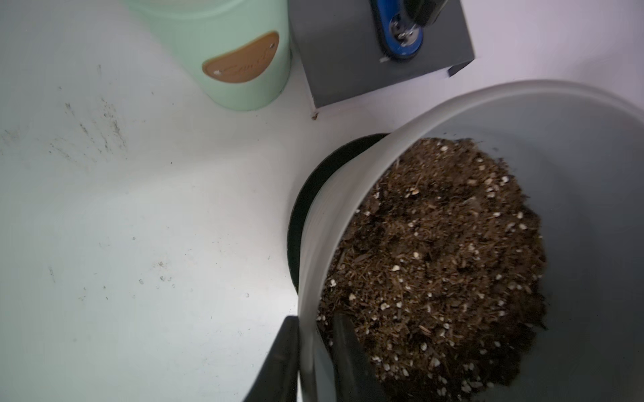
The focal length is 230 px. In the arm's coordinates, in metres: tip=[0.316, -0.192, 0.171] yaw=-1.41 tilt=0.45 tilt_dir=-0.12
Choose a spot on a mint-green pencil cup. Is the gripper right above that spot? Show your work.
Mint-green pencil cup: pixel (226, 38)
Going straight down, the gripper lands at: (318, 326)
Error right in the image ≈ -0.047 m
Error up in the image ≈ 0.137 m
Image right, in the arm's axes = (cos(yaw), sin(yaw)) = (cos(-1.41), sin(-1.41)) = (0.160, -0.987)
Image up, in the arm's axes = (-sin(yaw), cos(yaw)) = (0.987, 0.160)
Move = error right × image right + error up × image up = -0.047 × (0.160, -0.987) + 0.137 × (0.987, 0.160) = (0.128, 0.068) m
New position = tip + move = (0.316, -0.192) + (0.128, 0.068) = (0.444, -0.124) m
Distance to move = √(0.128² + 0.068²) = 0.145 m
Lined up (within 0.02 m)? 0.145 ≥ 0.02, so no
